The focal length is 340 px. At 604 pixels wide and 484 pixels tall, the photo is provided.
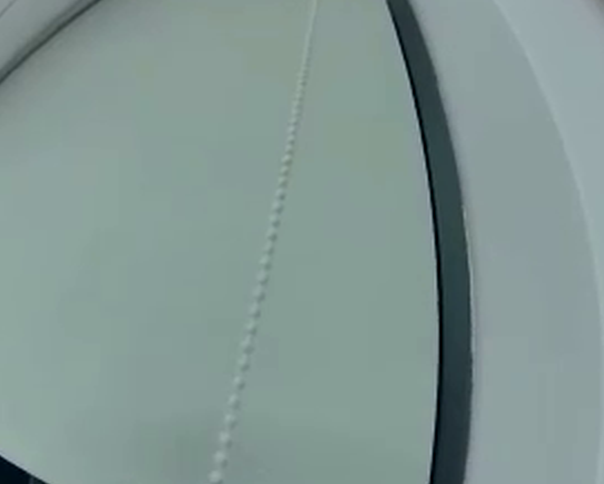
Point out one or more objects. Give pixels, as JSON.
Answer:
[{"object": "bead chain", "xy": [261, 275]}]

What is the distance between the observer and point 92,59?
0.809 metres

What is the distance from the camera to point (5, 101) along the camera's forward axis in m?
1.054

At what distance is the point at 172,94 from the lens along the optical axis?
581 millimetres

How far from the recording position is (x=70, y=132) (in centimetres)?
67.1

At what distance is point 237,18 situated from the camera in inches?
24.77

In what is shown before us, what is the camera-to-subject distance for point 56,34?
3.644 feet

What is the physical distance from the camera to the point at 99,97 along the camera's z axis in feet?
2.258

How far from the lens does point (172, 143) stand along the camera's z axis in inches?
20.58
